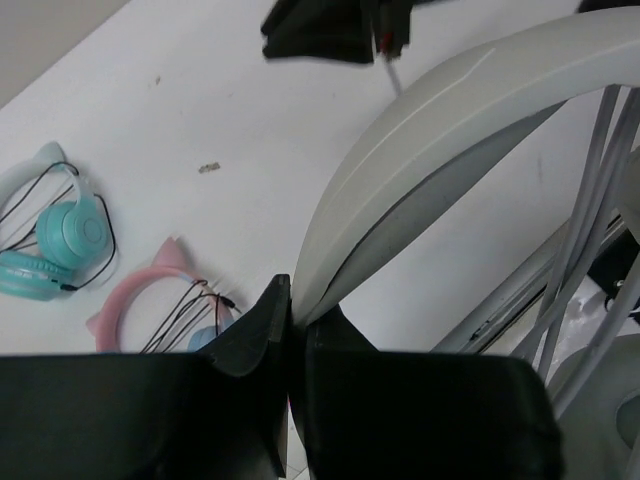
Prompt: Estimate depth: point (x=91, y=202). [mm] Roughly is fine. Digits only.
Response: 529

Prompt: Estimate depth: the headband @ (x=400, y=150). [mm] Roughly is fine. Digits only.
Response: 84

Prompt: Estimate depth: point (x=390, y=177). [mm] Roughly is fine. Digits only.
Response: 83

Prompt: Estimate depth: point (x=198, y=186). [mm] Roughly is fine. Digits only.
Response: 555

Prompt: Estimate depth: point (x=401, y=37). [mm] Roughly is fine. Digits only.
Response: 247

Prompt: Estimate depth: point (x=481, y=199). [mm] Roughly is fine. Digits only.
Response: 518

